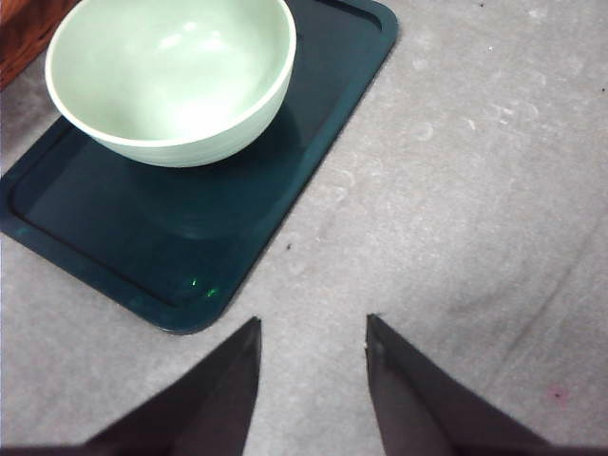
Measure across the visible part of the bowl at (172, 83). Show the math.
Physical size ≈ 12.2 cm
Edges: (47, 83), (288, 83)
Apparent size = 288 - 47 = 241 px
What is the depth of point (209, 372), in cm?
9.0
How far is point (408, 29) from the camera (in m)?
0.32
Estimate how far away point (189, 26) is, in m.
0.28
